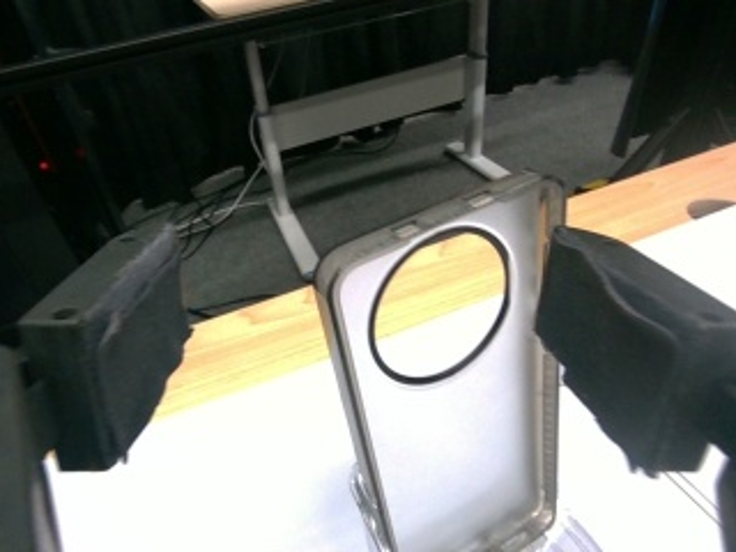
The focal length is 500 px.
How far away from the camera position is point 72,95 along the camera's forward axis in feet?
3.469

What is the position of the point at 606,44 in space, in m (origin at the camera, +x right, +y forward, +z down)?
(1.080, 2.354, -1.057)

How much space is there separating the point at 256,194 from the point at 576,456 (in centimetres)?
177.2

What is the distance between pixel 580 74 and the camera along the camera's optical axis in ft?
8.042

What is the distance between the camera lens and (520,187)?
0.143 m

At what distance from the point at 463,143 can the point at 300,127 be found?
2.164 feet

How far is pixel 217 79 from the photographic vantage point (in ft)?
5.708

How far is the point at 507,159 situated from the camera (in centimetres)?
184.6

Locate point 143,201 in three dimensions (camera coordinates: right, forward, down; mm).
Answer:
(-859, 1834, -287)

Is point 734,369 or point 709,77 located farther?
point 709,77

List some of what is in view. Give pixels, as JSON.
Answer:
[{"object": "clear phone case", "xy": [445, 380]}]

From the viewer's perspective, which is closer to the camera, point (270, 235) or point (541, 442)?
point (541, 442)

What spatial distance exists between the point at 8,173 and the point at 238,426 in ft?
3.487

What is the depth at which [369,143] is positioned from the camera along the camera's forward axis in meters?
2.100

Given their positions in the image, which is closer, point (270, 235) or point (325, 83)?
point (270, 235)

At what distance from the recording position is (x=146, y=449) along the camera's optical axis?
0.270m

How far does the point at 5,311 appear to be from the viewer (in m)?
1.143

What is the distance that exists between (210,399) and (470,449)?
0.189 meters
